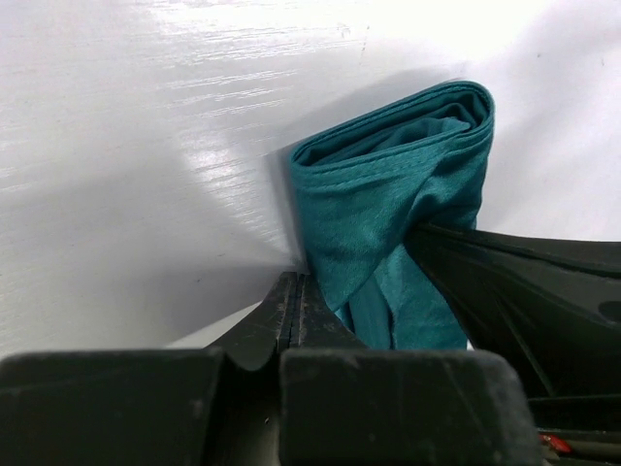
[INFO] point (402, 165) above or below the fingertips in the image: above
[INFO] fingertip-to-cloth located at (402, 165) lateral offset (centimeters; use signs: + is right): +3.5
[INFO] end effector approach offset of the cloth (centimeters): 1.5
